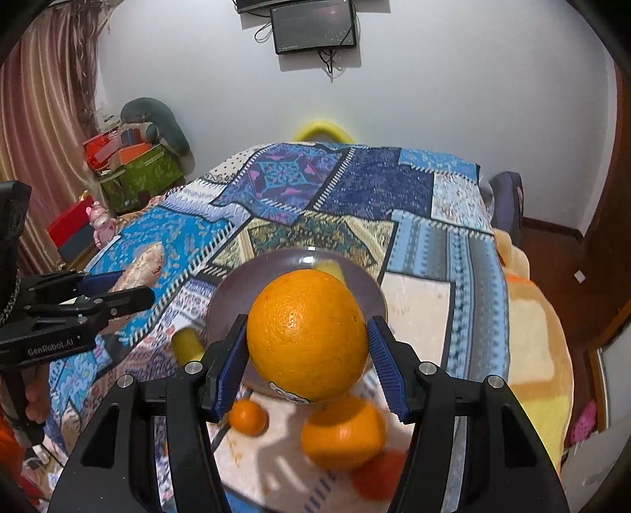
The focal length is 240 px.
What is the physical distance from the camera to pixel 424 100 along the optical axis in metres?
0.92

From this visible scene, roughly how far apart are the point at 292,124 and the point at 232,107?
0.37m

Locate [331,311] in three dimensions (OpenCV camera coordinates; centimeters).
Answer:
(0.9, 1.9, 9.4)

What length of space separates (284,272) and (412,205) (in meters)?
0.25

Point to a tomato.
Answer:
(379,478)

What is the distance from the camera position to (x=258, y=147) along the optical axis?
1.888 feet

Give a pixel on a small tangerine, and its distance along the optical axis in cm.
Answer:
[249, 416], 16.5 cm

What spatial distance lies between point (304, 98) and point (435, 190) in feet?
3.29

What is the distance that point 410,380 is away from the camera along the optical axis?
6.9 cm

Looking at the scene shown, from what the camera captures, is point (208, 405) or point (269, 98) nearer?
point (208, 405)

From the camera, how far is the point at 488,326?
216 mm

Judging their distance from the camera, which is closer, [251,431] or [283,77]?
[251,431]

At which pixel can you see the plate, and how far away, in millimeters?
[237, 300], 276 millimeters

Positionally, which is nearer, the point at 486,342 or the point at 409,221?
the point at 486,342

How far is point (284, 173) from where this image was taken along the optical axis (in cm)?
49.7

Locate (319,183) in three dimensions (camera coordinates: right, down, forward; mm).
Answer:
(22, -160, 483)

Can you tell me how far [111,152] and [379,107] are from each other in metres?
1.58

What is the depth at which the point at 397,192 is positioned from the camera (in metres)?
0.42

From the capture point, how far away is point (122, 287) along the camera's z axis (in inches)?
5.80

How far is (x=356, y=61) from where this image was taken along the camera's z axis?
872 millimetres
